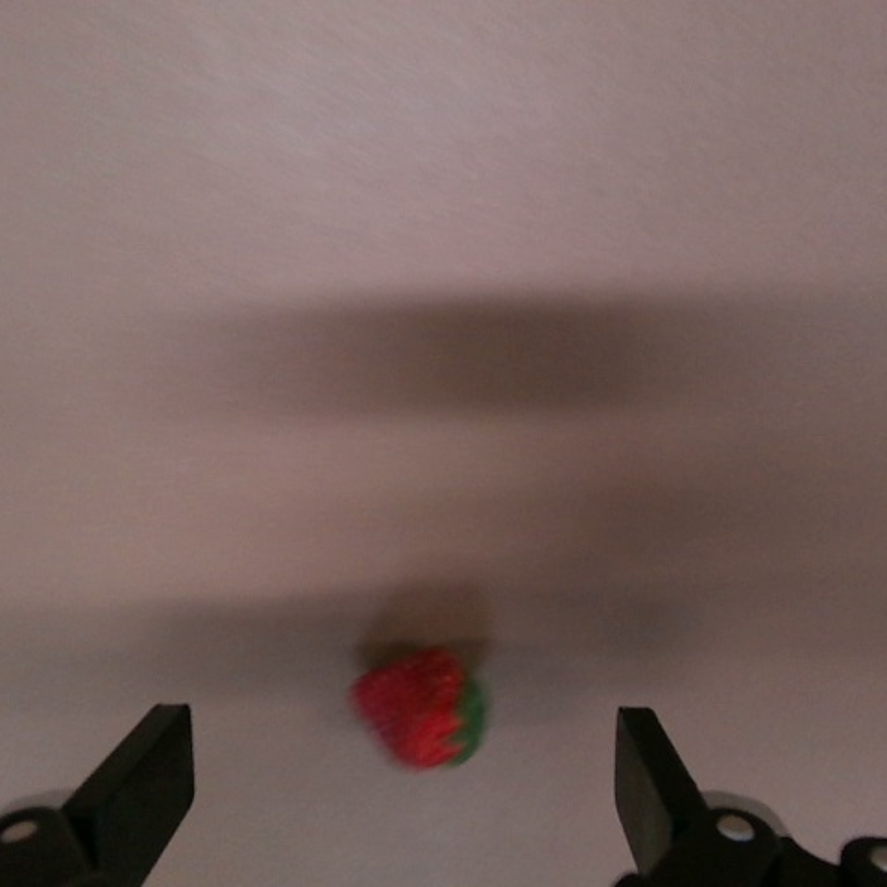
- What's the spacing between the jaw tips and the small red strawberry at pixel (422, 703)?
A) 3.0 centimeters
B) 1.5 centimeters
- A
